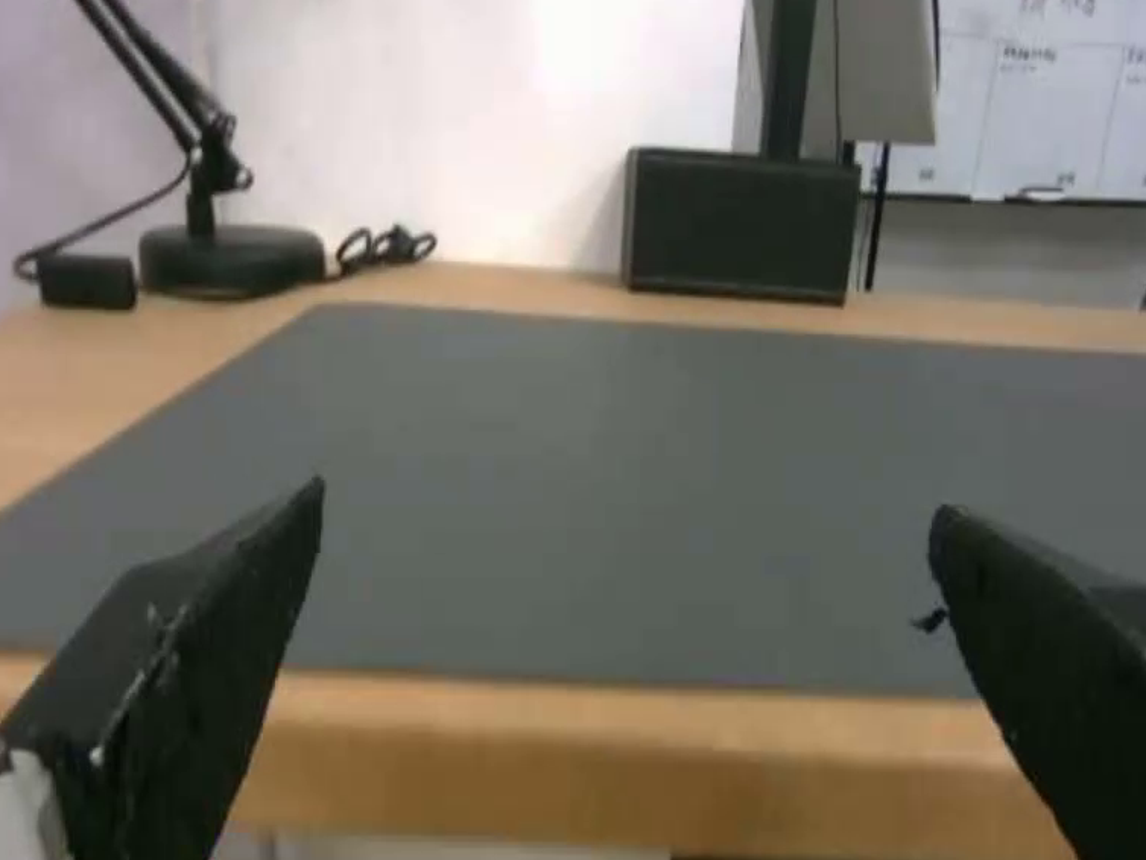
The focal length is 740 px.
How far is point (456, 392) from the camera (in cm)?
40.6
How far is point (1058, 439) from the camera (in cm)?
38.6
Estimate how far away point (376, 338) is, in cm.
49.3
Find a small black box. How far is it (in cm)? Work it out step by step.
Position in the image: (716, 222)
Edge pixels: (626, 217), (853, 233)
Size in the image = √((853 − 626)² + (233 − 217)²) = 228 px
Real size ≈ 20.9 cm
Distance from the camera = focal length × real size / size in the image = 740 × 20.9 / 228 = 67.8 cm
